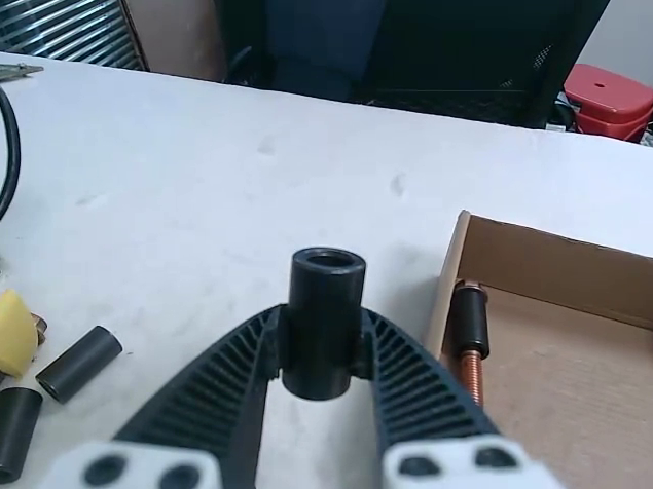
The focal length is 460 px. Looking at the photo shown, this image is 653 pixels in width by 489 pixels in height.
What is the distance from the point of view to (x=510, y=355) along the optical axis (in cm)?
24.4

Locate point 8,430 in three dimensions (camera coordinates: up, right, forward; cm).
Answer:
(-7.8, -13.3, 19.5)

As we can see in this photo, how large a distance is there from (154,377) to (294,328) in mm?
140

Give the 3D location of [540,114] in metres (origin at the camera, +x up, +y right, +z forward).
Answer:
(0.197, 0.323, 0.697)

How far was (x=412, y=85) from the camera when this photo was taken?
0.65 m

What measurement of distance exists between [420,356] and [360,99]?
0.54 metres

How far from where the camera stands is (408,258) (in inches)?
11.78

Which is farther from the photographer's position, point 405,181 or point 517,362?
point 405,181

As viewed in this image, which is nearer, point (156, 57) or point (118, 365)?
point (118, 365)

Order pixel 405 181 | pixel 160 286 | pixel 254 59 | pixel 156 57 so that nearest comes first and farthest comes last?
pixel 160 286, pixel 405 181, pixel 254 59, pixel 156 57

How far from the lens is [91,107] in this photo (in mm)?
445

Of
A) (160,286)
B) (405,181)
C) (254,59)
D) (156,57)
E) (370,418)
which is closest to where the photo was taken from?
(370,418)

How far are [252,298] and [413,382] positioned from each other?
0.18 metres

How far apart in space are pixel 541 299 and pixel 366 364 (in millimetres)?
188

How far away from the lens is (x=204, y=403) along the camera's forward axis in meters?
0.09

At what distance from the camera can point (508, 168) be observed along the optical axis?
1.253 feet

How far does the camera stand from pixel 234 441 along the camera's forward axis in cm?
8.4

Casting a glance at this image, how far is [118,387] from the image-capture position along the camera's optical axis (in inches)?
9.04

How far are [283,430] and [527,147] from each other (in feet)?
1.07

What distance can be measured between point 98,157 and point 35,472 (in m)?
0.26

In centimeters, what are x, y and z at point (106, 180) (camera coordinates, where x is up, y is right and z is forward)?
(4.9, -16.8, 35.9)

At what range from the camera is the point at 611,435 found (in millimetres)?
215

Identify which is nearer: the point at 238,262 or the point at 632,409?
the point at 632,409
